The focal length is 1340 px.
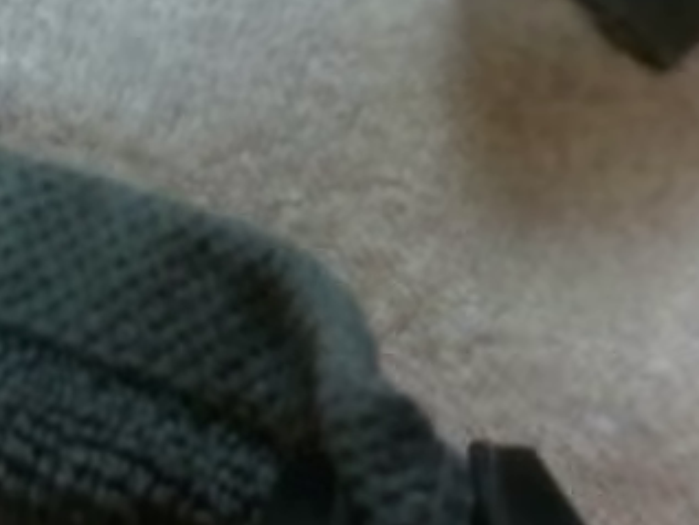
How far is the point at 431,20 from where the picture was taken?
258 millimetres

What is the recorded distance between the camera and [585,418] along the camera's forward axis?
0.251 meters

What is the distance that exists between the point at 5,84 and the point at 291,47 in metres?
0.053

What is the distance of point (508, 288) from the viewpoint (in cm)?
25.2

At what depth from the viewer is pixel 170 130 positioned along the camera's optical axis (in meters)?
0.242

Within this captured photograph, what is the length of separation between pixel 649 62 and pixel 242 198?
8.8 centimetres

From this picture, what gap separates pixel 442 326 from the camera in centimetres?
24.8

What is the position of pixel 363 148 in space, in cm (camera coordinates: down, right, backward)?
(-2.1, 0.3, -25.0)

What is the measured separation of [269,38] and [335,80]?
0.048ft

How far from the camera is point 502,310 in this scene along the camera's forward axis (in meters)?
0.251

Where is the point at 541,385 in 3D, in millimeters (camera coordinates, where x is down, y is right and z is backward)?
(23, 36, -250)

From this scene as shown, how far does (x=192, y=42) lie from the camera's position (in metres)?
0.246

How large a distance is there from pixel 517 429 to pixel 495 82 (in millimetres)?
67

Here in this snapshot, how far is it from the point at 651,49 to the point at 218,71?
8.7 cm

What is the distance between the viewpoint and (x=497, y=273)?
0.827 ft

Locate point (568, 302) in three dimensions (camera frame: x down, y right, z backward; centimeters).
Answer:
(0.7, 4.1, -25.5)

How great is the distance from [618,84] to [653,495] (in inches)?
3.14

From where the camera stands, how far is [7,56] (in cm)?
23.8
